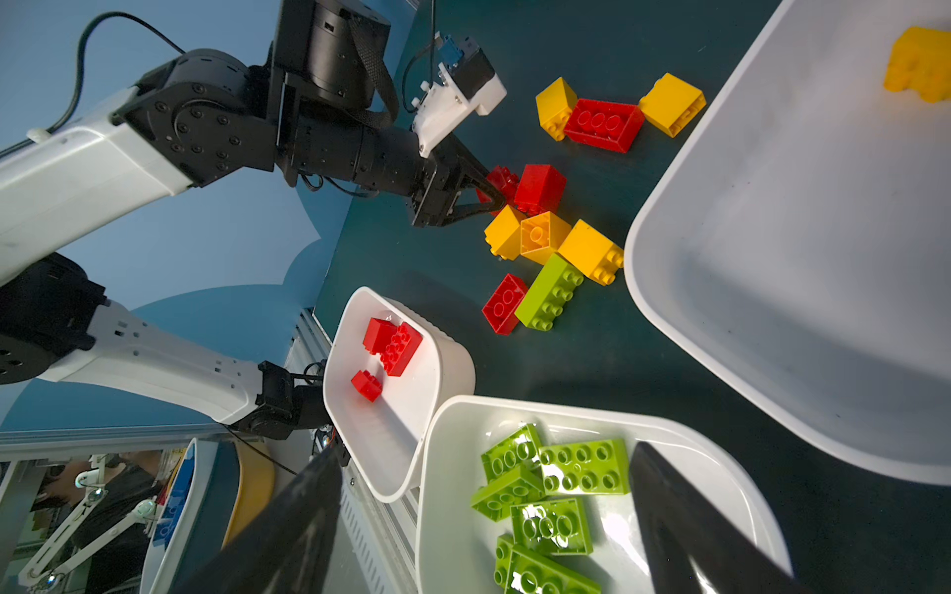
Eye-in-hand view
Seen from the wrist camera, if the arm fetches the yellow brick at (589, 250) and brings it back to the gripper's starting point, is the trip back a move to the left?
yes
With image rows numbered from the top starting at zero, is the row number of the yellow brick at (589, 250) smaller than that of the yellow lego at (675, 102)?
no
